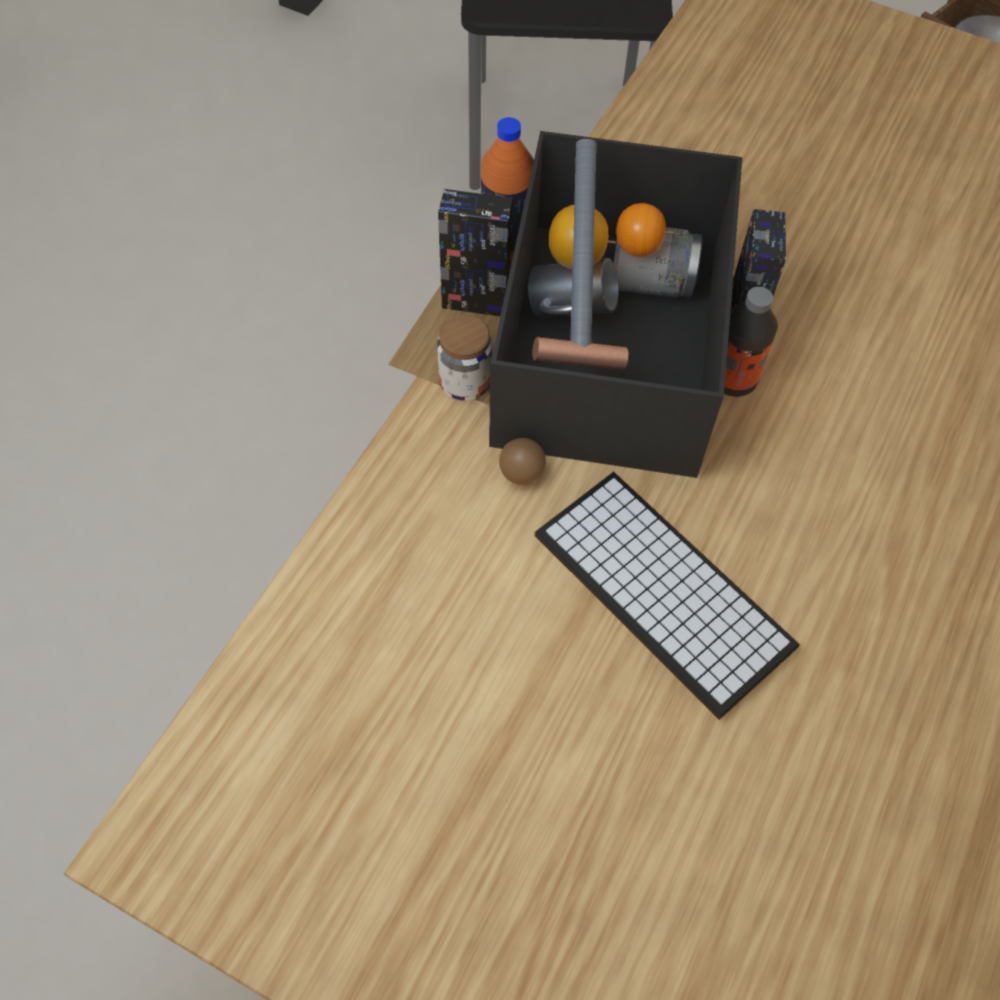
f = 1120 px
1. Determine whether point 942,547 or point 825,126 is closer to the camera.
point 942,547
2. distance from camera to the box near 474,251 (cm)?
roughly 140 centimeters
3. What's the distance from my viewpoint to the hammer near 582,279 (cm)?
roughly 133 centimeters
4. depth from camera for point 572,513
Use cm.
roughly 133 centimeters
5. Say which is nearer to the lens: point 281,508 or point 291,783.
point 291,783
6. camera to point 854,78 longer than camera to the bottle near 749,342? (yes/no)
yes
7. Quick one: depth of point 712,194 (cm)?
roughly 148 centimeters
